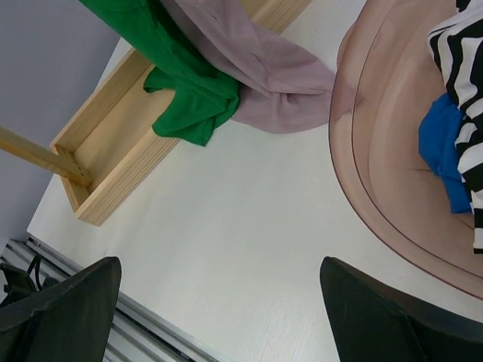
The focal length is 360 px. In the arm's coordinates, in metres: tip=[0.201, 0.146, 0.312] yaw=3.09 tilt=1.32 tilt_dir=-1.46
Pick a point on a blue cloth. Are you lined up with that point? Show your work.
Blue cloth: at (440, 126)
Going straight down, the gripper lands at: (369, 327)
Gap right in the picture ≈ 0.109 m
Gap up in the picture ≈ 0.189 m
Picture right, in the arm's axes = (cos(yaw), sin(yaw)) = (cos(3.09), sin(3.09)) = (-0.999, 0.052)
Picture up, in the arm's axes = (-sin(yaw), cos(yaw)) = (-0.052, -0.999)
Move = gap right * picture right + gap up * picture up = 0.109 * (-0.999, 0.052) + 0.189 * (-0.052, -0.999) = (-0.119, -0.183) m
Goal = tip + move = (0.201, 0.146) + (-0.119, -0.183) = (0.082, -0.037) m
Distance to move = sqrt((-0.119)^2 + (-0.183)^2) = 0.218 m
Lined up (within 0.02 m)? 0.218 >= 0.02, so no
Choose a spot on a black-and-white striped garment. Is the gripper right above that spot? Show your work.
Black-and-white striped garment: at (473, 43)
Going straight down, the gripper lands at: (369, 327)
Gap right in the picture ≈ 0.147 m
Gap up in the picture ≈ 0.232 m
Picture right, in the arm's axes = (cos(yaw), sin(yaw)) = (cos(3.09), sin(3.09)) = (-0.999, 0.052)
Picture up, in the arm's axes = (-sin(yaw), cos(yaw)) = (-0.052, -0.999)
Move = gap right * picture right + gap up * picture up = 0.147 * (-0.999, 0.052) + 0.232 * (-0.052, -0.999) = (-0.159, -0.224) m
Goal = tip + move = (0.201, 0.146) + (-0.159, -0.224) = (0.042, -0.078) m
Distance to move = sqrt((-0.159)^2 + (-0.224)^2) = 0.275 m
Lined up (within 0.02 m)? 0.275 >= 0.02, so no
